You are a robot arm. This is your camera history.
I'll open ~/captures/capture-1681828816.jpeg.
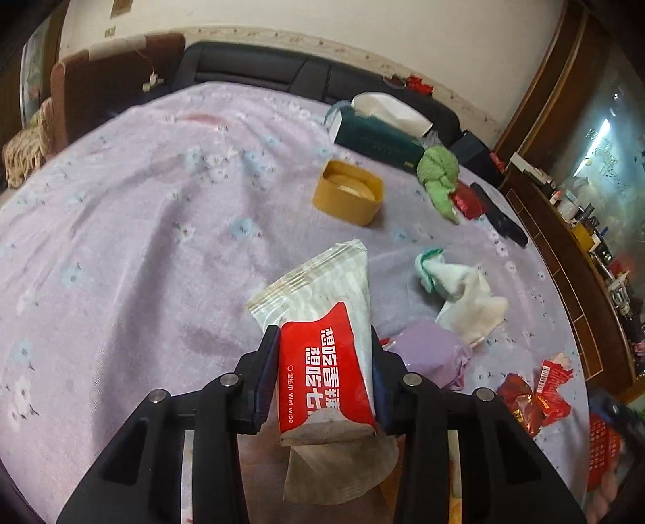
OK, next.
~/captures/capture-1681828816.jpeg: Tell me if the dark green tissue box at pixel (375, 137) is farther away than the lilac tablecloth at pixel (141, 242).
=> Yes
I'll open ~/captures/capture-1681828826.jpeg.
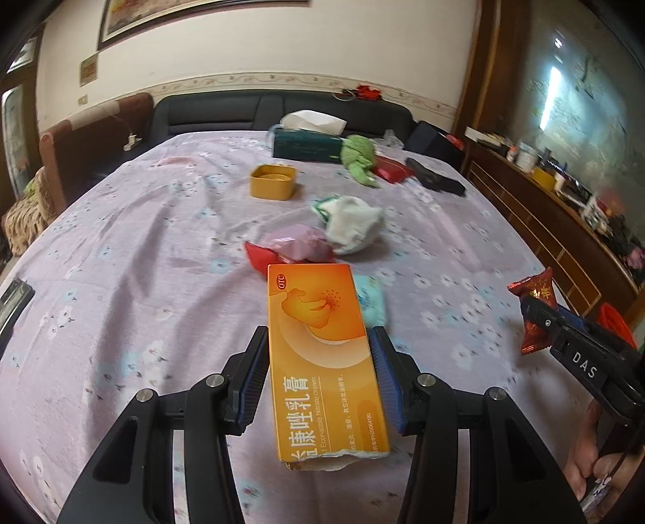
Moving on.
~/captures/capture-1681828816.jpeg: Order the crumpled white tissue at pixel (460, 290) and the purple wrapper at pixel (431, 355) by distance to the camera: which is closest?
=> Between the crumpled white tissue at pixel (460, 290) and the purple wrapper at pixel (431, 355), the one that comes first in depth is the purple wrapper.
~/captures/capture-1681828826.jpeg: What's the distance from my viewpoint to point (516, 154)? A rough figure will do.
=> The range from the camera to point (516, 154) is 29 inches.
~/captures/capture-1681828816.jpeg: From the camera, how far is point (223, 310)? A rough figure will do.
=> The estimated depth of point (223, 310) from the camera is 5 inches.
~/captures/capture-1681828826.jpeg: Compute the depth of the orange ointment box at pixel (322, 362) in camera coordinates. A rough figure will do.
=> Seen from the camera, the orange ointment box at pixel (322, 362) lies at a depth of 4 inches.
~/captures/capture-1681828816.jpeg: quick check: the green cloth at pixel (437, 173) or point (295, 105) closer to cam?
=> Of the green cloth at pixel (437, 173) and point (295, 105), the lower depth value goes to the green cloth at pixel (437, 173).
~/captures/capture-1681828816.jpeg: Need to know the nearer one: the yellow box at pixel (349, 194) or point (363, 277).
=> From the camera's viewpoint, the closer of the yellow box at pixel (349, 194) and point (363, 277) is point (363, 277).
